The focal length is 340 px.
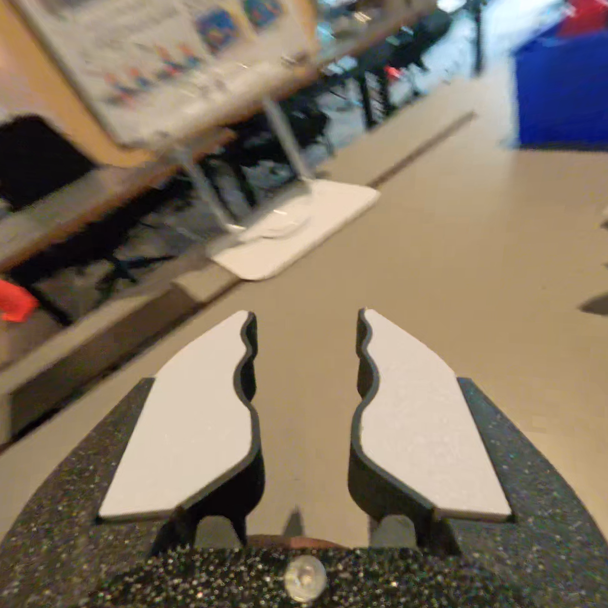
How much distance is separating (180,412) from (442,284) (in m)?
0.29

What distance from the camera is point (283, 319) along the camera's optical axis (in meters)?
0.36

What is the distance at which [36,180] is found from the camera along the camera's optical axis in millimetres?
2622

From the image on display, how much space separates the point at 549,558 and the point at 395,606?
2.9cm

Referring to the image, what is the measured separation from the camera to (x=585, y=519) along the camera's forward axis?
0.06 meters

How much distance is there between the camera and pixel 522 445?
0.237 feet

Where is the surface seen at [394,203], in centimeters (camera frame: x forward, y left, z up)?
(46.5, -11.8, 12.6)

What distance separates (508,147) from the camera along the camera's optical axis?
1.557ft

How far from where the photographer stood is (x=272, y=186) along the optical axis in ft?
8.83

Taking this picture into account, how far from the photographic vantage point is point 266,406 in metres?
0.28

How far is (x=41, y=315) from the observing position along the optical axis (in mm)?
2680

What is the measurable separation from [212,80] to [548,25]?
391mm

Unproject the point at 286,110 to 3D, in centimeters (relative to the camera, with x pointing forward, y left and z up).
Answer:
(180.0, 8.7, 91.5)

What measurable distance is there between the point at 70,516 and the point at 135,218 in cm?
182.2

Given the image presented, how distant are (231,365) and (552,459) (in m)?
0.20

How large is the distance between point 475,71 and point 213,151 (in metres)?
2.08

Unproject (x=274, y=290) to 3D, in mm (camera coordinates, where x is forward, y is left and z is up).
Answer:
(404, 34, 12)

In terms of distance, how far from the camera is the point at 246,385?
9.5 cm
